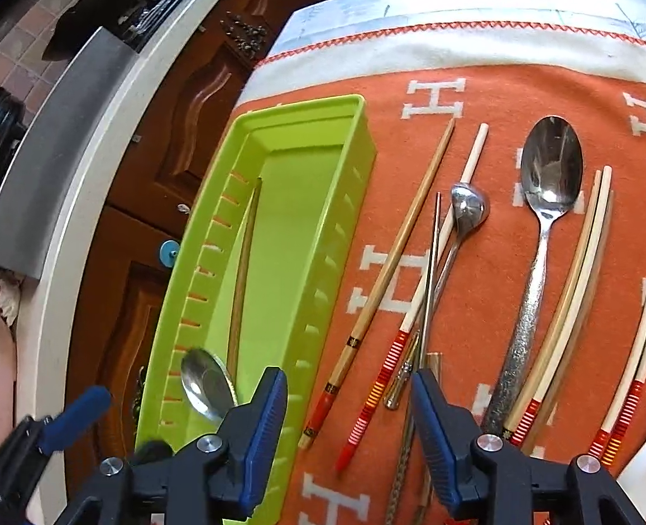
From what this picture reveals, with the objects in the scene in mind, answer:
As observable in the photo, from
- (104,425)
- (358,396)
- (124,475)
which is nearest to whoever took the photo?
(124,475)

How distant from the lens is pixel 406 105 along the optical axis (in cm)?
24.2

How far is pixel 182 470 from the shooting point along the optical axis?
64mm

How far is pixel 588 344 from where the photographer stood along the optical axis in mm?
137

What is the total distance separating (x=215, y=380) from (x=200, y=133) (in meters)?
0.395

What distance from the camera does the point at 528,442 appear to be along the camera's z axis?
0.443 ft

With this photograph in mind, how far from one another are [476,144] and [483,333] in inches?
4.81

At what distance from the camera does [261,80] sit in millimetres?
353

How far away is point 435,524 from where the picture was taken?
141 mm

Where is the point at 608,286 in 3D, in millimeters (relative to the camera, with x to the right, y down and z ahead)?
(155, 9, 140)

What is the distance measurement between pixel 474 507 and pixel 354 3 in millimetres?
483

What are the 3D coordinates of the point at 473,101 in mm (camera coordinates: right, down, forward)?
(107, -121, 216)

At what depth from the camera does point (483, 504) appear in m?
0.057

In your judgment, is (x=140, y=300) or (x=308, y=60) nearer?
(x=308, y=60)

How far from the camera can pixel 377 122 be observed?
25.0 centimetres

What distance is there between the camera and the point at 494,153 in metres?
0.197

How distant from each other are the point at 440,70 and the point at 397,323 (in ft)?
0.681

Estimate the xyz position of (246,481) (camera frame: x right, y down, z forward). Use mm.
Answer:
(-19, 50, 66)

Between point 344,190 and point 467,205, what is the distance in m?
0.073

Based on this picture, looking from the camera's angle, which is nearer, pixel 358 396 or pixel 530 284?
pixel 530 284

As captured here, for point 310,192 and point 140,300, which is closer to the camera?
point 310,192

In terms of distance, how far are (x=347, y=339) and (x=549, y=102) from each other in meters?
0.219

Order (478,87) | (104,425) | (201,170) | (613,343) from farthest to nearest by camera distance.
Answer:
(201,170)
(104,425)
(478,87)
(613,343)
